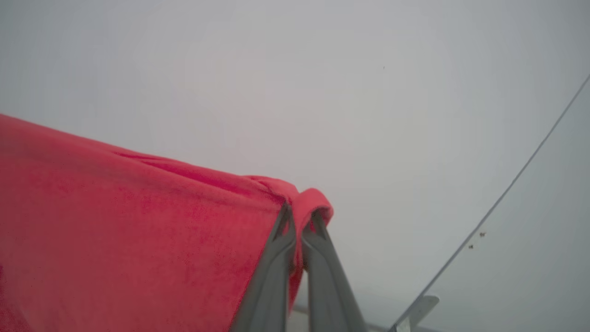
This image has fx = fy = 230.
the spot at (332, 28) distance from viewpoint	39.9 cm
